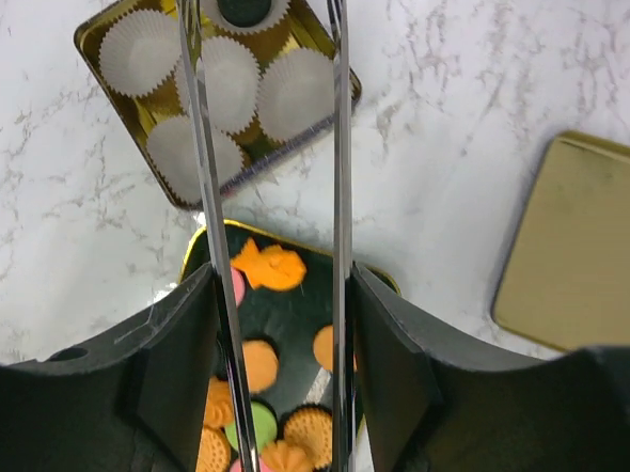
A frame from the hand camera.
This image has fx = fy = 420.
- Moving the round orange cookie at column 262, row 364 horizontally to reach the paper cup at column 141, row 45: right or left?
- Left
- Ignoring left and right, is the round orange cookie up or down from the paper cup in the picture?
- Down
